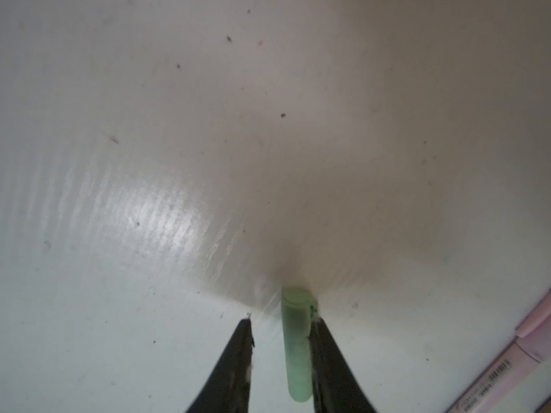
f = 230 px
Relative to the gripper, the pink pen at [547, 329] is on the right.
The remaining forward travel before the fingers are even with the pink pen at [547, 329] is 2.3 cm.
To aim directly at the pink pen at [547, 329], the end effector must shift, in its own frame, down.
